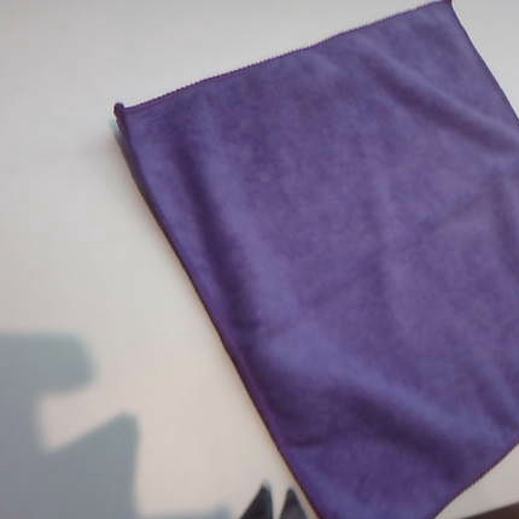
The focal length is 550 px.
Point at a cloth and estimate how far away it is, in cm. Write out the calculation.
Position in the image: (408, 290)
Endpoints: (255, 64), (509, 449)
Span in the image = √((509 − 255)² + (449 − 64)²) = 461 px
Physical span ≈ 30.5 cm
Depth = focal length × physical span ÷ span in the image = 550 × 30.5 ÷ 461 = 36.4 cm
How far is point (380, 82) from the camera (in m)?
0.399
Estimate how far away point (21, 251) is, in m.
0.288
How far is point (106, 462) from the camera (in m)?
0.279
